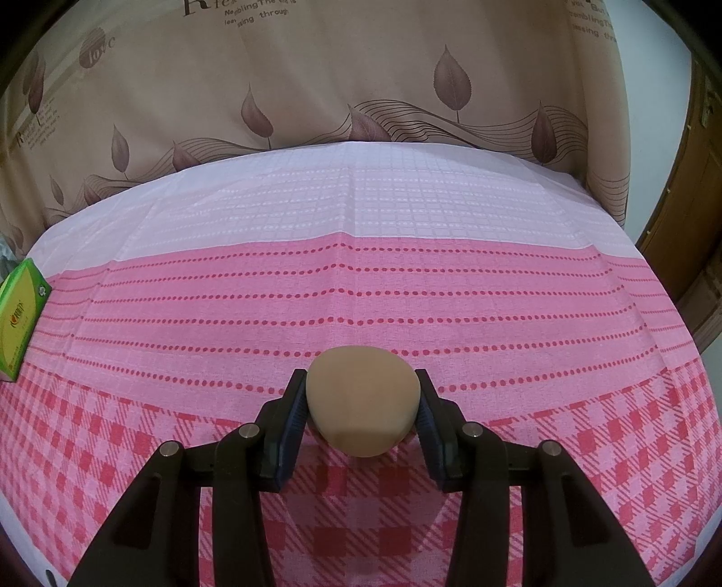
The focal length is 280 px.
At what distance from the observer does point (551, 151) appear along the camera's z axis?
0.975 ft

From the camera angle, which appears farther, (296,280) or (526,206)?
(526,206)

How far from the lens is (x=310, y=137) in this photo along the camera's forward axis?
309 mm

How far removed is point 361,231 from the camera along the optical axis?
19.5cm

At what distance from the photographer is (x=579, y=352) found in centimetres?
12.5

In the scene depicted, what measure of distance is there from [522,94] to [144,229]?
0.50m

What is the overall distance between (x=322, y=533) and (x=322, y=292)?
12.5 centimetres

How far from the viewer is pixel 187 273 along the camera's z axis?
0.18 metres

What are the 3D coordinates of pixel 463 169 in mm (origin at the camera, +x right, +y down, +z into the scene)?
(115, -150, 269)

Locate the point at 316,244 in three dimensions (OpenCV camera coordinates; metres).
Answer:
(-0.030, -0.041, 0.187)

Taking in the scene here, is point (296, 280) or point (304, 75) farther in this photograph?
point (304, 75)

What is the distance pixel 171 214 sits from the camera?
0.24 metres

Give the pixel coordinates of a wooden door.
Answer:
(695, 235)

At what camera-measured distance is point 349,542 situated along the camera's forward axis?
3.12 inches

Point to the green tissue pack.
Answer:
(20,316)

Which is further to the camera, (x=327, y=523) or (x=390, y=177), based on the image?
(x=390, y=177)

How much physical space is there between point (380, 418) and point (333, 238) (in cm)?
13.5

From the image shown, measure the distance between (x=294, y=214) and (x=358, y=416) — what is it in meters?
0.18

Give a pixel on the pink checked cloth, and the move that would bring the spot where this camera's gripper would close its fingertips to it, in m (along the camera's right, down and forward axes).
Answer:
(361, 289), offset (0.000, -0.045, 0.030)

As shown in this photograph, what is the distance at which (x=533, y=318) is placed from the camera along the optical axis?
0.467 ft
